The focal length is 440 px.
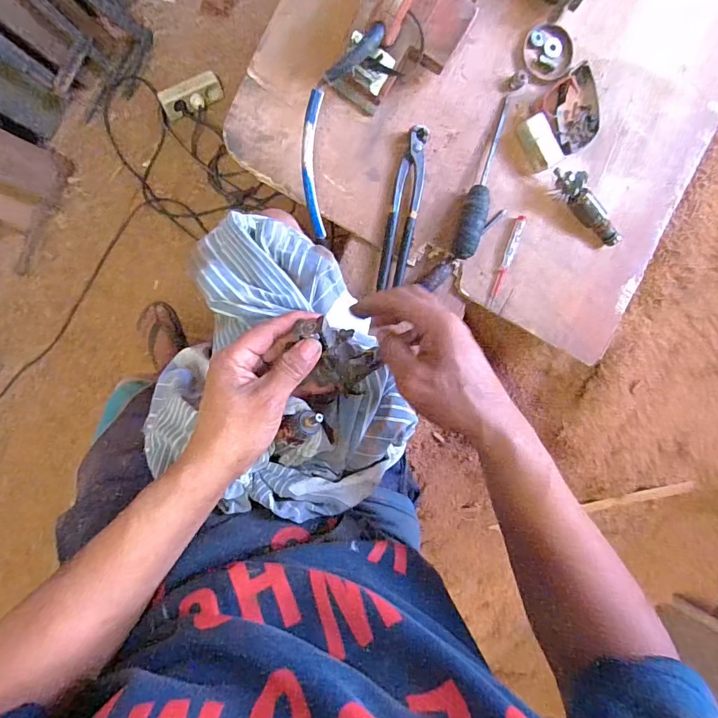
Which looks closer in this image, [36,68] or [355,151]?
[355,151]

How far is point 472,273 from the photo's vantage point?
62.9 centimetres

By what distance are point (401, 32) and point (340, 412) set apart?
448mm

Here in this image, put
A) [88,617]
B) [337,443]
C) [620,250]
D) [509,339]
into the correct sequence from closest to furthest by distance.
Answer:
[88,617]
[337,443]
[620,250]
[509,339]

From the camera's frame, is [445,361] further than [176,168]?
No

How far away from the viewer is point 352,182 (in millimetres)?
586

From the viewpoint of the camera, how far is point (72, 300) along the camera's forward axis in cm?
117.1

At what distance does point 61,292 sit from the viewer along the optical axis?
1164 millimetres

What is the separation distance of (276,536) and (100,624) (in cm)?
13.8

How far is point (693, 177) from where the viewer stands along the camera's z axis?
681mm

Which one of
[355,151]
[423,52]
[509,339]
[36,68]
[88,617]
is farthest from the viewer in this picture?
[36,68]

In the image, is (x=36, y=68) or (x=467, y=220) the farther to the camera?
(x=36, y=68)

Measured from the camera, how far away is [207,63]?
1.241 m

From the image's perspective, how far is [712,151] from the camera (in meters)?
0.697

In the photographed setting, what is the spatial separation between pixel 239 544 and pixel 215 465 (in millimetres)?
100

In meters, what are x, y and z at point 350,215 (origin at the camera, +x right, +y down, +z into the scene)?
(-0.011, -0.193, 0.589)

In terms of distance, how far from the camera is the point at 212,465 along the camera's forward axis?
1.058 ft

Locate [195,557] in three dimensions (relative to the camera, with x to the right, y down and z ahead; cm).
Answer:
(-13.6, 16.6, 36.6)

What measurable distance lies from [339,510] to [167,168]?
1.123m

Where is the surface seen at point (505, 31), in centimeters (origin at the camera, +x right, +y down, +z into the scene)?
(20.5, -45.8, 61.2)

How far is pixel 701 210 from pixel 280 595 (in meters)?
0.820

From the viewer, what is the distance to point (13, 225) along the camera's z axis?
1163 mm

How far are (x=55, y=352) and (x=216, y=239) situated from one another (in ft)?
3.113
